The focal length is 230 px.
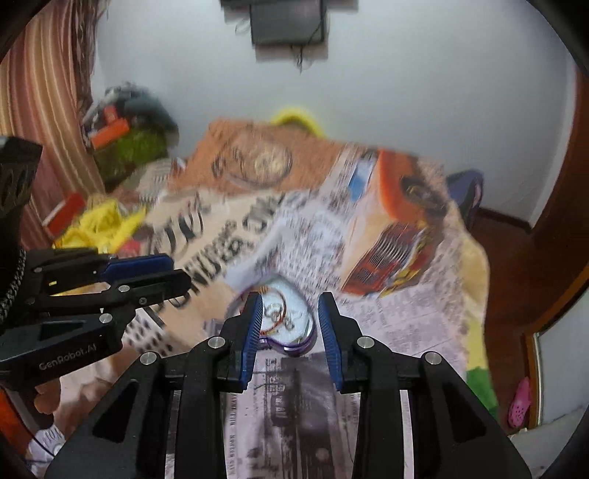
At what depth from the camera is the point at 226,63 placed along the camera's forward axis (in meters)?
1.02

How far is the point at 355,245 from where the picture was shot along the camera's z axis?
0.33 m

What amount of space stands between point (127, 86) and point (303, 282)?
179.3cm

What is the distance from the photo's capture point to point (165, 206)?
1.759 ft

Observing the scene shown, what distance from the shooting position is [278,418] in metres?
0.18

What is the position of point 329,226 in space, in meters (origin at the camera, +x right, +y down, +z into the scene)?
(0.065, -0.028, 0.350)

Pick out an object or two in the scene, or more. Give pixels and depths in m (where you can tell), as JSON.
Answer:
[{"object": "red cord bracelet", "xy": [278, 313]}, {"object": "newsprint bedspread", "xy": [412, 313], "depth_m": 0.251}]

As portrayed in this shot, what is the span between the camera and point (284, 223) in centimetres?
34.1

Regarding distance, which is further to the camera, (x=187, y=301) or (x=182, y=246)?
(x=182, y=246)

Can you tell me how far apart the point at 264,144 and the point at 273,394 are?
563 millimetres

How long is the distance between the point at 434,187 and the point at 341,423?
1.958 feet

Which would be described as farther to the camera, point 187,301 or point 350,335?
point 187,301

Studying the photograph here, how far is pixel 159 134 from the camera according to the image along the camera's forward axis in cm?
138.5

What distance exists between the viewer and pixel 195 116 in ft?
4.33

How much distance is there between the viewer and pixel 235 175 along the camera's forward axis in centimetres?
53.0

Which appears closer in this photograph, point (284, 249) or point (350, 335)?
point (350, 335)

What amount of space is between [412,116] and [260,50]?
947 mm

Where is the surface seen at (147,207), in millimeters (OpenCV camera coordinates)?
(-457, -119, 638)
